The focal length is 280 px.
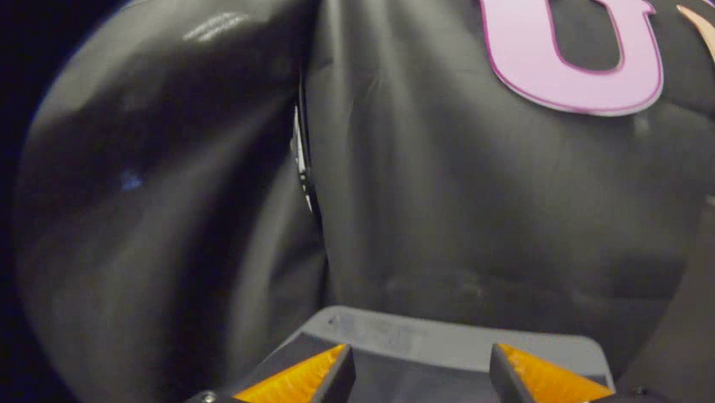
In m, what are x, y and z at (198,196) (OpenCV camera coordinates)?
(-0.201, -0.014, 0.311)

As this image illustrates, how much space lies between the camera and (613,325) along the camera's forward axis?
204 millimetres

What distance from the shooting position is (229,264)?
13.23 inches

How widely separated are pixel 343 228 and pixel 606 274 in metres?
0.323

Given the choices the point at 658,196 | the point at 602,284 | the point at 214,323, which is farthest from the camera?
the point at 214,323

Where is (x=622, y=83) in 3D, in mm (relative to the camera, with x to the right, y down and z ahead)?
(245, -156, 161)

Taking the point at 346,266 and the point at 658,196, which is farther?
the point at 346,266

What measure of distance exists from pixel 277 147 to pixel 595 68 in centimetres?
38.4

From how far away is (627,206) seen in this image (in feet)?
0.623

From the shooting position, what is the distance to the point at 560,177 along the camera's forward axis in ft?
0.749

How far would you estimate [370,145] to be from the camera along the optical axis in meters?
0.313

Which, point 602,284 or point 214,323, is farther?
point 214,323

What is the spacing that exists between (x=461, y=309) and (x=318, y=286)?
19.7 centimetres

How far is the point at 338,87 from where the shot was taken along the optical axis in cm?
30.7

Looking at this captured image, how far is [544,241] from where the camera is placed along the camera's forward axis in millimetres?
247

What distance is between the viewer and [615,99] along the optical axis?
172 mm

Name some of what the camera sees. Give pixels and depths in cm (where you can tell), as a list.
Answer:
- washing machine (439,339)
- black cloth wall (473,201): 27.9 cm

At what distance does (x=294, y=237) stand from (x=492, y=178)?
0.249 m
